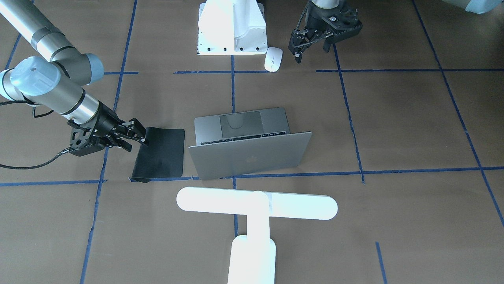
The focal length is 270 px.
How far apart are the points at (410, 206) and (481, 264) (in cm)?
23.2
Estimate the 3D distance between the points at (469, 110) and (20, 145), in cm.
151.1
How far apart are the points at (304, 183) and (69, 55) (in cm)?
72.5
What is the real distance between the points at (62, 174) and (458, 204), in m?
1.205
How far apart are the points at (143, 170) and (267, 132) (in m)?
0.398
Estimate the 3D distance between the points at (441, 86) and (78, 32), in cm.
138.8
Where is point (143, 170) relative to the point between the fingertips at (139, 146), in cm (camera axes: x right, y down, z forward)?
0.4, 7.2, 2.1
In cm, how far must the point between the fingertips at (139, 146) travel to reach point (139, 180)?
10.4
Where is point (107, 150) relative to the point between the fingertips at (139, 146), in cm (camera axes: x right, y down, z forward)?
-12.5, 1.3, 5.7
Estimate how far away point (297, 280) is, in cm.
72.6
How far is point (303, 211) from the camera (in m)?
0.461
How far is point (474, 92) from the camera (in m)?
1.015
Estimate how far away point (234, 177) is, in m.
0.835
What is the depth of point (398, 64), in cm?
105.3
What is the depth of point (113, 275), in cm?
71.3
